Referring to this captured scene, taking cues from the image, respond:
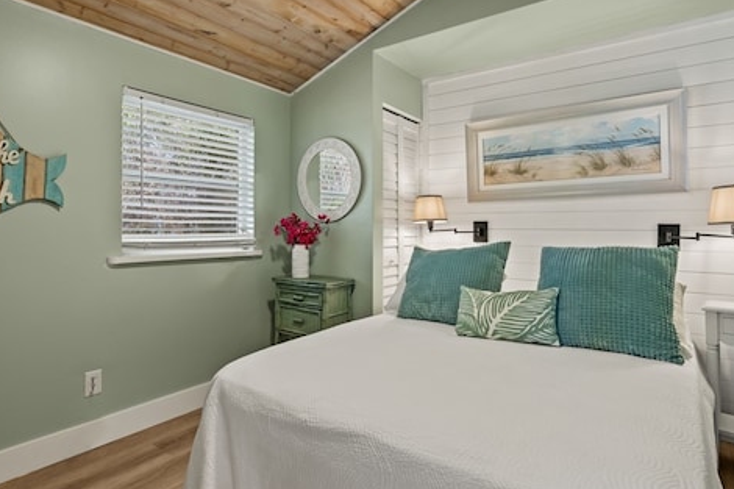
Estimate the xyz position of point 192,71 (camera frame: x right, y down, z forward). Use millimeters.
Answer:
(-1116, -1110, 2804)

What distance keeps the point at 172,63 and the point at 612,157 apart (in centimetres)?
277

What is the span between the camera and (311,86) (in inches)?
134

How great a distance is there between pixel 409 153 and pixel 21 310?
262 cm

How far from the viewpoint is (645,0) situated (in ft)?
7.96

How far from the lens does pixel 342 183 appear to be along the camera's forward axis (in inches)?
126

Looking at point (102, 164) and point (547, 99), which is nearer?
point (102, 164)

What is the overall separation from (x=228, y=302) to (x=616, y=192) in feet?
8.57

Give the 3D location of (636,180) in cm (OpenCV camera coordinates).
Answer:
(161, -39, 271)

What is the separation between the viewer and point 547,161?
298cm

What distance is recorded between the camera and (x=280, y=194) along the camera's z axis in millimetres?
3413

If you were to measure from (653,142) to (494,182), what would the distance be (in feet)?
3.14

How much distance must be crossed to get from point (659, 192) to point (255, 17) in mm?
2604

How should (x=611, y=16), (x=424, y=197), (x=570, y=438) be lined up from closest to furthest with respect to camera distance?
1. (x=570, y=438)
2. (x=611, y=16)
3. (x=424, y=197)

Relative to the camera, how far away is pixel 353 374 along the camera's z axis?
1.61m

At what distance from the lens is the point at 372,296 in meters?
3.06

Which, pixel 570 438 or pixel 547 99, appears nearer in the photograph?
pixel 570 438

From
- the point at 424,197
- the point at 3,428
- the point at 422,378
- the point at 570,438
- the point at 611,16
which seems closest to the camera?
the point at 570,438

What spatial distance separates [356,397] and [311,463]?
23 cm

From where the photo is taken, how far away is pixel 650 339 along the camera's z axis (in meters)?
1.82

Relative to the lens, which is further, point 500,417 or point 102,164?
point 102,164

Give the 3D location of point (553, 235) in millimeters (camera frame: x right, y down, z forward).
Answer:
(1243, -64, 3005)

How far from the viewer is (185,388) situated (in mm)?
2844
